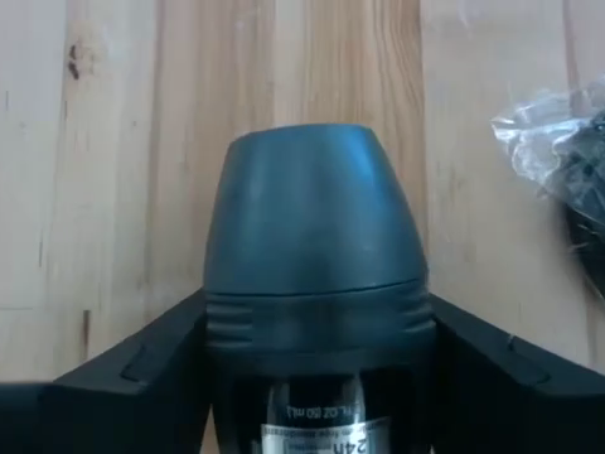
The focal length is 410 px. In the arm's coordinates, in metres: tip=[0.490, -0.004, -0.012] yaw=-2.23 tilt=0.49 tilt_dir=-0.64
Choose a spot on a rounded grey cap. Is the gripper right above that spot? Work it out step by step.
Rounded grey cap: at (313, 216)
Spot straight below the gripper: (315, 302)
Offset right in the picture ~ -0.003 m
Offset up in the picture ~ 0.017 m
Picture right, in the arm's axes = (cos(yaw), sin(yaw)) = (cos(-2.23), sin(-2.23)) = (-0.612, -0.790)
Picture up, in the arm's axes = (-sin(yaw), cos(yaw)) = (0.790, -0.612)
Move = offset right * picture right + offset up * picture up = -0.003 * (-0.612, -0.790) + 0.017 * (0.790, -0.612) = (0.015, -0.008) m
New position = tip + move = (0.490, -0.004) + (0.015, -0.008) = (0.505, -0.012) m
Distance to move = sqrt(0.015**2 + (-0.008)**2) = 0.017 m
Lined up (within 0.02 m)? 0.017 < 0.02, so yes
